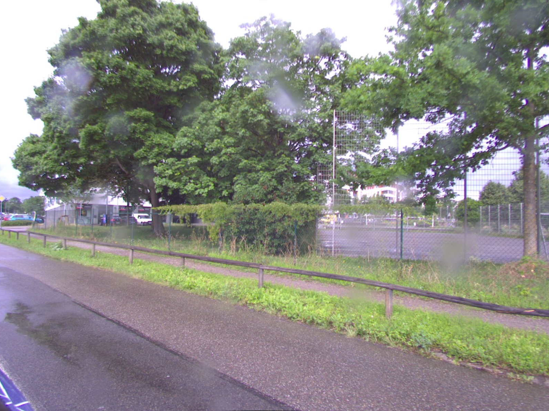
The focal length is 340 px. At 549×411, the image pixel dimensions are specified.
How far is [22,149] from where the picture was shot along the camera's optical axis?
19.9 m

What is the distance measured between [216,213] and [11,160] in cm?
1704

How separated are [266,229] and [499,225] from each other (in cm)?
890

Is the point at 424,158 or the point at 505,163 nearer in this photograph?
the point at 424,158

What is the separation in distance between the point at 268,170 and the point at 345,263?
17.6ft

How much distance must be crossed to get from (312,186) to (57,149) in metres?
15.7

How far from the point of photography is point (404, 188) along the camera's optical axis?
11221mm

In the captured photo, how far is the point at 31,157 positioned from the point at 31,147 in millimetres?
605

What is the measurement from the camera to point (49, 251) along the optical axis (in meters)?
12.7

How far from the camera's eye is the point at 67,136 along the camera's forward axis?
17.7 meters

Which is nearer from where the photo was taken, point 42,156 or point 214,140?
point 214,140

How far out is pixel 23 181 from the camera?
2073 cm

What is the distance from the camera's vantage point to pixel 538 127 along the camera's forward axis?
8256mm

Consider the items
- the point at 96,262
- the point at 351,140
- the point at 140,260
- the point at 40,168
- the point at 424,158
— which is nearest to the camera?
the point at 424,158

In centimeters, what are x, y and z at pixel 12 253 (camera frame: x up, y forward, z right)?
(-180, 1291, -1007)

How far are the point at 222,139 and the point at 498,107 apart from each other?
10709 mm

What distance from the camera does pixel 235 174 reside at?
15.6m

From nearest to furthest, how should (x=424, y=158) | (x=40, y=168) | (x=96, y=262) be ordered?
1. (x=424, y=158)
2. (x=96, y=262)
3. (x=40, y=168)

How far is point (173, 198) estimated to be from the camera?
30.9 metres

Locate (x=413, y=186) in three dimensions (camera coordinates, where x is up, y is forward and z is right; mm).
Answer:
(601, 11068, 4450)

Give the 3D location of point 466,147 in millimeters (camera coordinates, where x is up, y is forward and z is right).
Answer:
(1580, 9725, 5367)

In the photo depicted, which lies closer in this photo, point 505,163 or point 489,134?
point 489,134

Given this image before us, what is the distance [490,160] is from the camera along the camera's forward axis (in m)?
11.7
